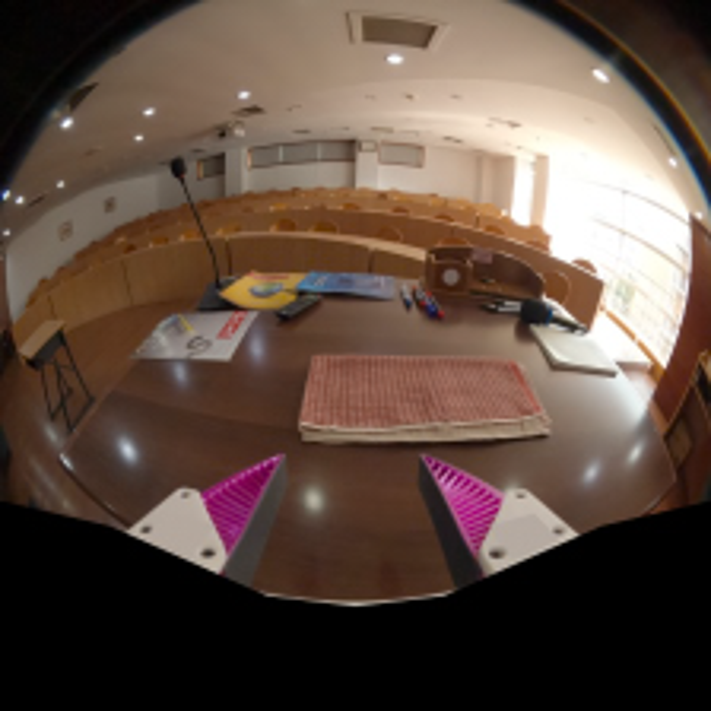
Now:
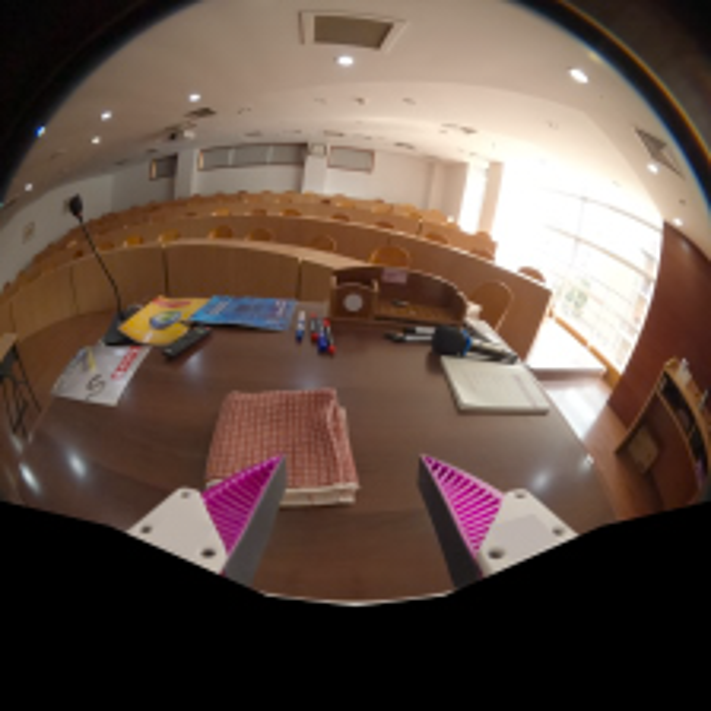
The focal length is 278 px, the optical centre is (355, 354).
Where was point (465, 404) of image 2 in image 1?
[557, 360]
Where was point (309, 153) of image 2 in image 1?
[359, 150]
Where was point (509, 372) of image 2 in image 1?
[584, 342]
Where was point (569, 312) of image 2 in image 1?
[618, 306]
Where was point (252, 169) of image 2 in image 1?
[303, 166]
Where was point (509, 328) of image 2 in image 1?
hidden
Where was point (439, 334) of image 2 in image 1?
[526, 306]
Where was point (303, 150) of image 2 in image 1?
[352, 147]
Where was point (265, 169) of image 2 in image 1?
[316, 166]
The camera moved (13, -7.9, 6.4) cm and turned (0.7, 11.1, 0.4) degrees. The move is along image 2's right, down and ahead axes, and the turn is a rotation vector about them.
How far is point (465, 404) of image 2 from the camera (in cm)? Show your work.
Same point in image 1: (557, 360)
Lens distortion: too large to triangulate
Depth: about 51.2 cm
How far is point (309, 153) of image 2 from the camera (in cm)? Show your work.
Same point in image 1: (359, 150)
Lens distortion: too large to triangulate
Depth: about 537.6 cm
